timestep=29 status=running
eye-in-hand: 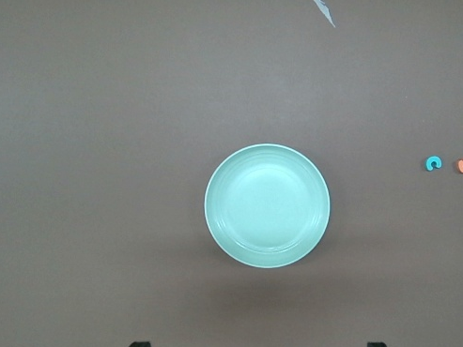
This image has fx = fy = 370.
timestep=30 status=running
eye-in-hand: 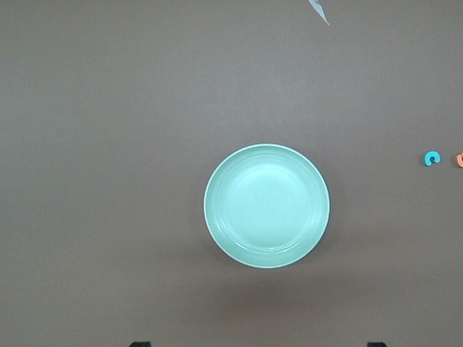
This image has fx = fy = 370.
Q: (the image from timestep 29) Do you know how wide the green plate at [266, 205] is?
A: 19.8 centimeters
